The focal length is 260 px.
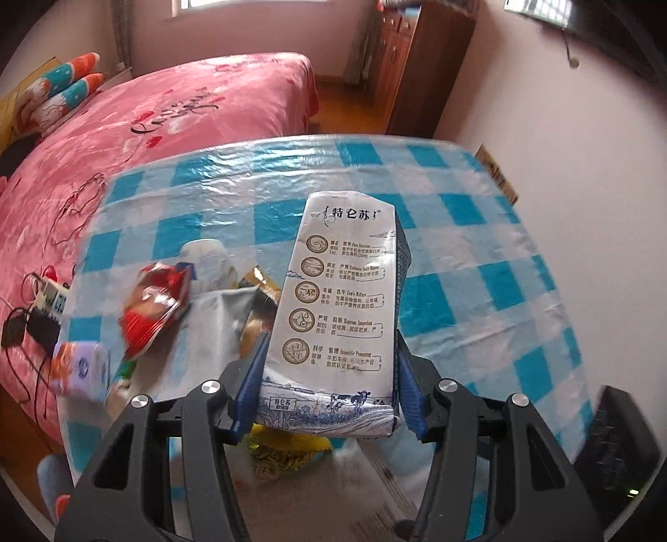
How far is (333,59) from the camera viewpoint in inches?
67.31

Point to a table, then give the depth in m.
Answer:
(467, 267), 0.249 m

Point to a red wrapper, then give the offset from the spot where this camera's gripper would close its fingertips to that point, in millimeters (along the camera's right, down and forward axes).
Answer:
(152, 311), offset (-110, -11, 0)

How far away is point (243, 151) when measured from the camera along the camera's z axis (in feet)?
1.019

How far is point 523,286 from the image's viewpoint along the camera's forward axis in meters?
0.246

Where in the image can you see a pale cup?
[209,263]

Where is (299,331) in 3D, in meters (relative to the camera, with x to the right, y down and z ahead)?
(-0.013, 0.025, 0.107)

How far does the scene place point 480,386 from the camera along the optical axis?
185mm

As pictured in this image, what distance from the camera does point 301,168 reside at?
11.77 inches

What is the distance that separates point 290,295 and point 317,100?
5.443 ft

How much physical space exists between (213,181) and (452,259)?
29.1 centimetres

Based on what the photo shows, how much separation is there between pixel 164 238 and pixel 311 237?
0.631 feet

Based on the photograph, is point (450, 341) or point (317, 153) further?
point (317, 153)

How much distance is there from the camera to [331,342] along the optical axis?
0.341ft

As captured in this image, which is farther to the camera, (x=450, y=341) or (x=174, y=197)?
(x=174, y=197)

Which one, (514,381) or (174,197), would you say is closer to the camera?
(514,381)

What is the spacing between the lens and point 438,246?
259mm

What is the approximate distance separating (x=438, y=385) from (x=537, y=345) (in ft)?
0.787

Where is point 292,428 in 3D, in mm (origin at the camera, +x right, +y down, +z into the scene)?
(-14, 58, 83)

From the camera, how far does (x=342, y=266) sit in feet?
0.404
